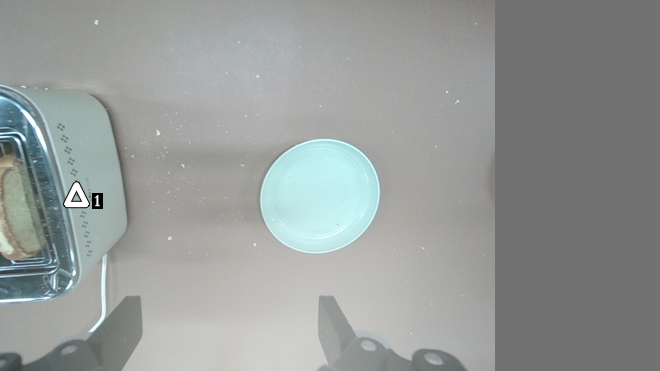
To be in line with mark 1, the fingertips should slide 19.4 cm left.
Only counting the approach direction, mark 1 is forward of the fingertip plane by 19.1 cm.
